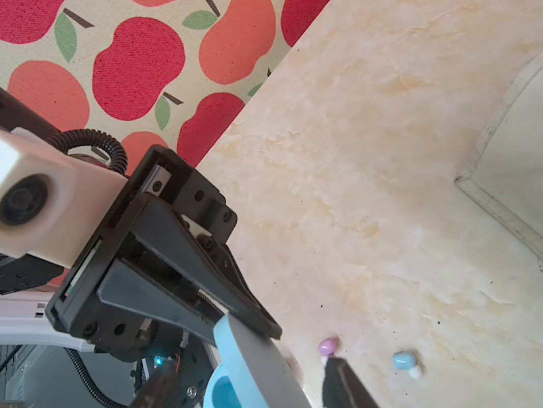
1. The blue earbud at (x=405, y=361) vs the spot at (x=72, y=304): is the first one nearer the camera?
No.
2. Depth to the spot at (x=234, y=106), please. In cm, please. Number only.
74.1
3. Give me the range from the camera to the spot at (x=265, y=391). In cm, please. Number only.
11.5
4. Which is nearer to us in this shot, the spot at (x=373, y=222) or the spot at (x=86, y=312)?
spot at (x=86, y=312)
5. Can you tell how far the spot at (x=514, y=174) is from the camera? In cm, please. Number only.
32.3
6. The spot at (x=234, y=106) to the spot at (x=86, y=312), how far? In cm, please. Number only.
64.0
